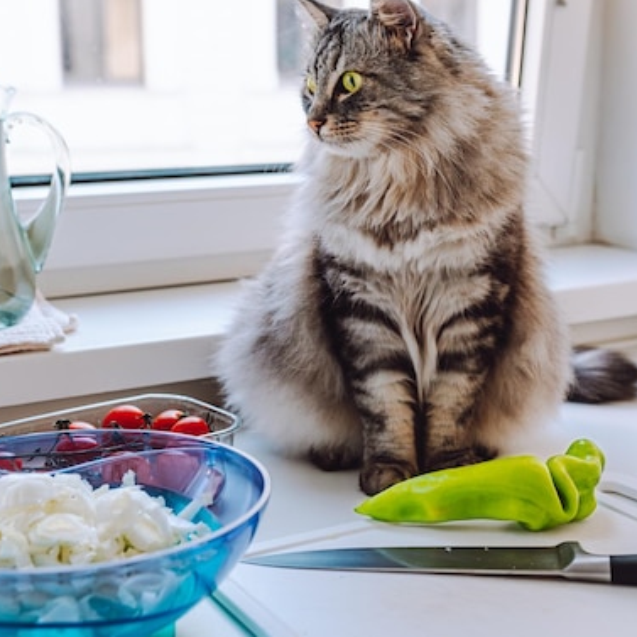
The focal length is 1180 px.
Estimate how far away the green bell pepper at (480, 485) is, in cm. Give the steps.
Opposite edges: (354, 511), (604, 455)
Physical size ≈ 24.0 cm
Size in the image = √((604 - 354)² + (511 - 455)²) = 256 px
Depth = focal length · physical size / size in the image = 1180 · 24.0 / 256 = 110.6 cm
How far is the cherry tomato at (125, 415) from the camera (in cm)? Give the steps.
Opposite edges: (103, 416), (150, 419)
Physical size ≈ 4.8 cm
Size in the image = √((150 - 103)² + (419 - 416)²) = 47 px
Depth = focal length · physical size / size in the image = 1180 · 4.8 / 47 = 120.5 cm
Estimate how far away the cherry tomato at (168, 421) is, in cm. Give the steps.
Opposite edges: (156, 430), (176, 409)
Physical size ≈ 2.9 cm
Size in the image = √((176 - 156)² + (430 - 409)²) = 29 px
Depth = focal length · physical size / size in the image = 1180 · 2.9 / 29 = 118.0 cm
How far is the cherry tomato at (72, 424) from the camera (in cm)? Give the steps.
Opposite edges: (53, 426), (96, 425)
Physical size ≈ 4.2 cm
Size in the image = √((96 - 53)² + (426 - 425)²) = 43 px
Depth = focal length · physical size / size in the image = 1180 · 4.2 / 43 = 115.3 cm
